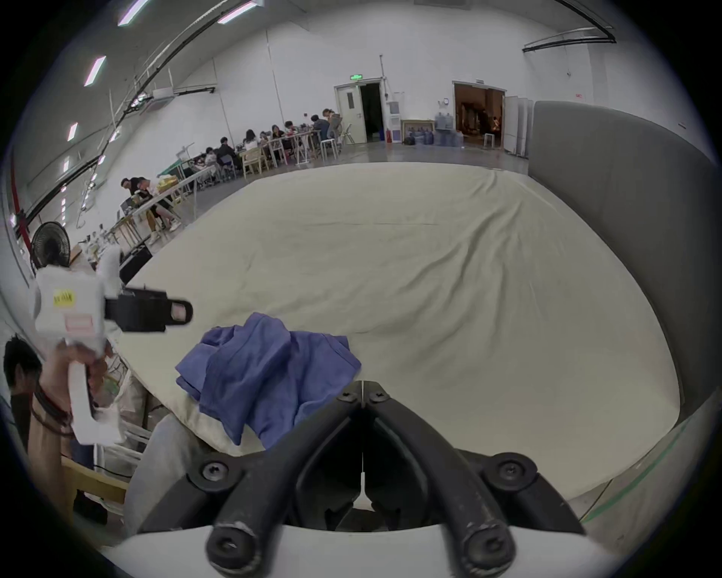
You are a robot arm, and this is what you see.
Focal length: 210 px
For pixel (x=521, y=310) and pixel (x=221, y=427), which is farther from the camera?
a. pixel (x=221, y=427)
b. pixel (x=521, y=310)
b. pixel (x=521, y=310)
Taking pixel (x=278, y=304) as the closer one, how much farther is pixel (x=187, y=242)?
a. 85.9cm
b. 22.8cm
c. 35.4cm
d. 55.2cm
c. 35.4cm
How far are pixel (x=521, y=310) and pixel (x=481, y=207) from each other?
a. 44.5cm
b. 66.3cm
a. 44.5cm
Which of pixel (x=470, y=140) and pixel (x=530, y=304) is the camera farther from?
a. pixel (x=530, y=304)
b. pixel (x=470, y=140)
b. pixel (x=470, y=140)
